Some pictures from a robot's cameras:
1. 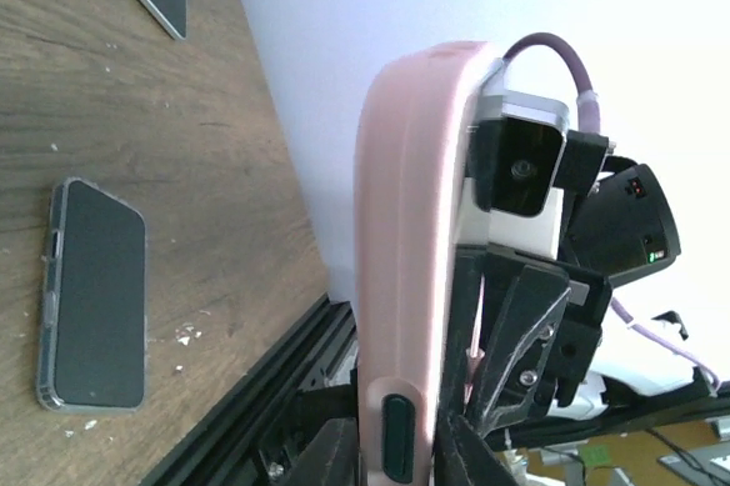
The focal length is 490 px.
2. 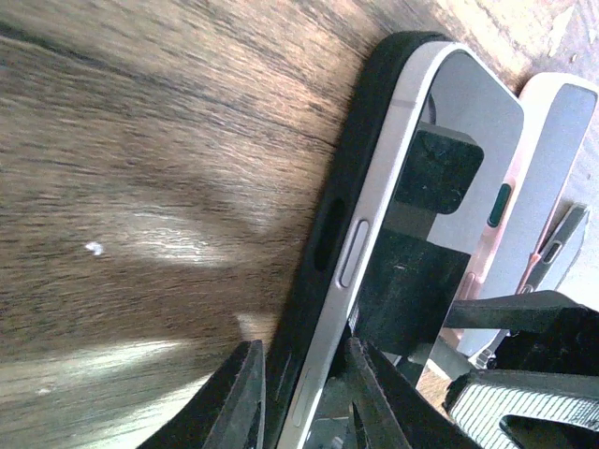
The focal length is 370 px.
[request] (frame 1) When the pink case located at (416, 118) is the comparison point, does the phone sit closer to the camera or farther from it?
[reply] Farther
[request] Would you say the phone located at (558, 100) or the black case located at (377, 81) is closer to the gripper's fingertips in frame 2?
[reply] The black case
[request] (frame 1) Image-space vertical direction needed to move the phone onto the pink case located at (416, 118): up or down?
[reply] Up
